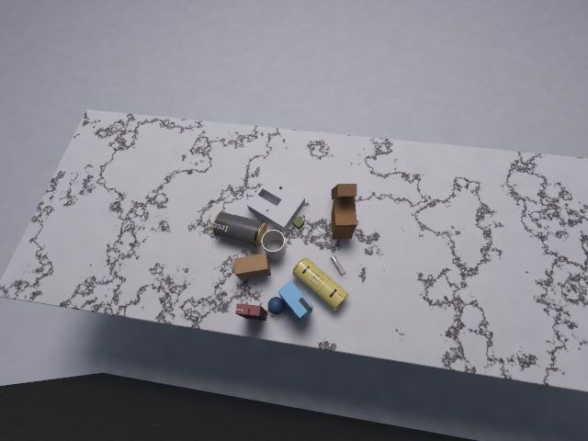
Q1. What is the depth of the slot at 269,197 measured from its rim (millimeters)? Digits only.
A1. 34

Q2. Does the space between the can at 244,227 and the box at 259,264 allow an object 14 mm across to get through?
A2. Yes.

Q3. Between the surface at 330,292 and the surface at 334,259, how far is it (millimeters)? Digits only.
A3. 96

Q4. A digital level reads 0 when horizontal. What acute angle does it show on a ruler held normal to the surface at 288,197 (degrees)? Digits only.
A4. 90

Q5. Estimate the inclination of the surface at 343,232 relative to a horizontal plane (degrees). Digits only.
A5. 90

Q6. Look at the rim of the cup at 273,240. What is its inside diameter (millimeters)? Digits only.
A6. 51

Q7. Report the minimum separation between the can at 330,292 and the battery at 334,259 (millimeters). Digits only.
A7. 28

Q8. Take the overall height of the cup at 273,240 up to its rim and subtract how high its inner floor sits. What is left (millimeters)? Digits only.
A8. 70

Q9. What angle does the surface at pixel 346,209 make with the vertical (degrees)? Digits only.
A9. 90

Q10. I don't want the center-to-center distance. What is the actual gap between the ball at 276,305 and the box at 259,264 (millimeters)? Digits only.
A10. 56

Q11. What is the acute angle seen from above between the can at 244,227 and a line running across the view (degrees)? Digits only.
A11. 16

